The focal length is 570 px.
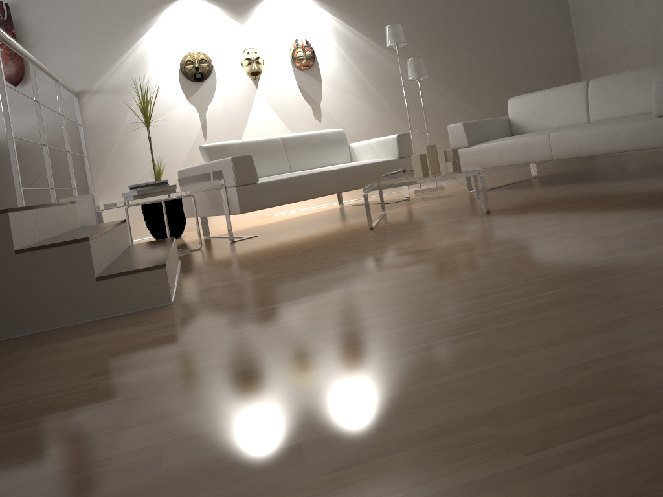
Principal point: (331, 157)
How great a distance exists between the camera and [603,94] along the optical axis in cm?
428

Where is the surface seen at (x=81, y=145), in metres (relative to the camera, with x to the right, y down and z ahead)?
(-2.36, -0.12, 5.35)

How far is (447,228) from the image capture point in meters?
2.86

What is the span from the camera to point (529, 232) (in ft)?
7.77

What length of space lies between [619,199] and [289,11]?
396 cm

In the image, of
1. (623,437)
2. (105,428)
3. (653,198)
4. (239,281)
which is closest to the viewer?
(623,437)

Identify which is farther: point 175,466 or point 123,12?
point 123,12

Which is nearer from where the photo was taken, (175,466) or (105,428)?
(175,466)

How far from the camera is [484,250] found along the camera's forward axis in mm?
2145

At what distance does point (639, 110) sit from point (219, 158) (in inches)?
123

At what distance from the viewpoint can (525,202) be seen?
3415 millimetres

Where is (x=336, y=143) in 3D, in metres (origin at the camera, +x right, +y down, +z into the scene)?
(0.04, -0.13, 5.19)

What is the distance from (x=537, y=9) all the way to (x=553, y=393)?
252 inches

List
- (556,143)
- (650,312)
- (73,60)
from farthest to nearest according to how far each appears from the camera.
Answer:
(73,60) → (556,143) → (650,312)

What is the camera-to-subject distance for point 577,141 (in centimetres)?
382

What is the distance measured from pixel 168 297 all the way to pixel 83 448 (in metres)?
1.16

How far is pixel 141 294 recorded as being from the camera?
83.2 inches

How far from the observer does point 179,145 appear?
5.56 m

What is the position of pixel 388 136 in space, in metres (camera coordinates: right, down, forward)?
(0.49, -0.18, 4.89)

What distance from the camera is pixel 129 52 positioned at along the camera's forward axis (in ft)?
18.0

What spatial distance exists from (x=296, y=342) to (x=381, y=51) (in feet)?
16.5

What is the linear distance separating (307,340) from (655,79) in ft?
12.0

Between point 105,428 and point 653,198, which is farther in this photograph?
point 653,198
